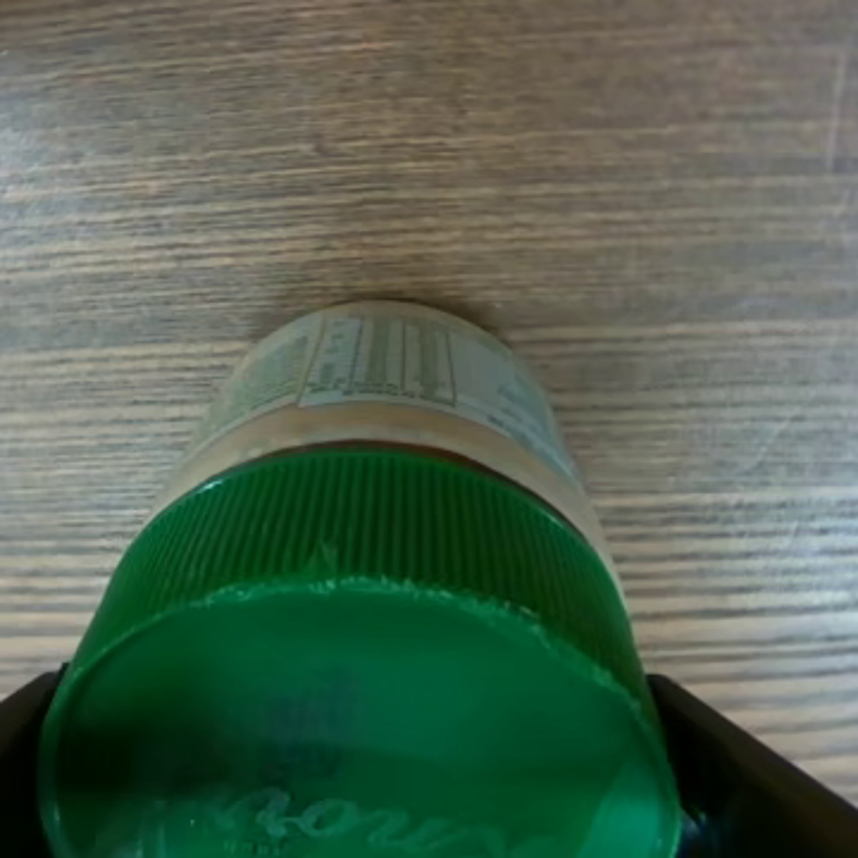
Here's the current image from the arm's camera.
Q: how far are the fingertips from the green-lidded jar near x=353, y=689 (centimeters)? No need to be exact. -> 3
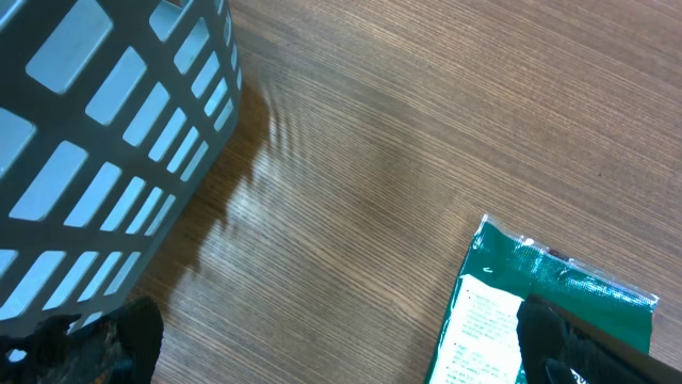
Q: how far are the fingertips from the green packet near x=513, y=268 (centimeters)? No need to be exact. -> 20
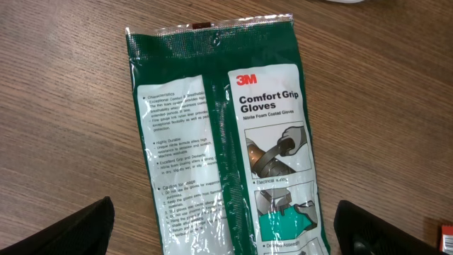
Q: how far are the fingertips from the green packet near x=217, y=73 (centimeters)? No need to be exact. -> 11
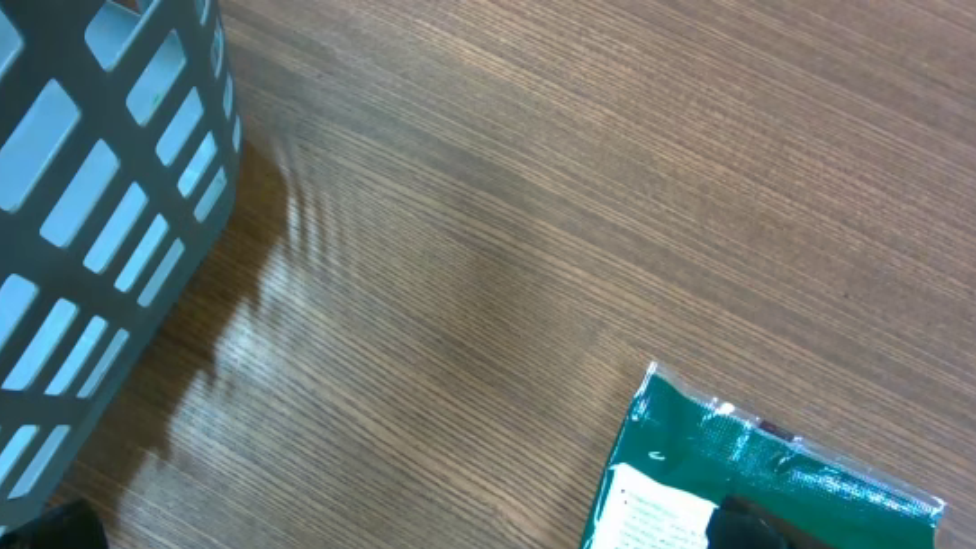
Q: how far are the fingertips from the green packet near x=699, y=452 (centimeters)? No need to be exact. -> 20
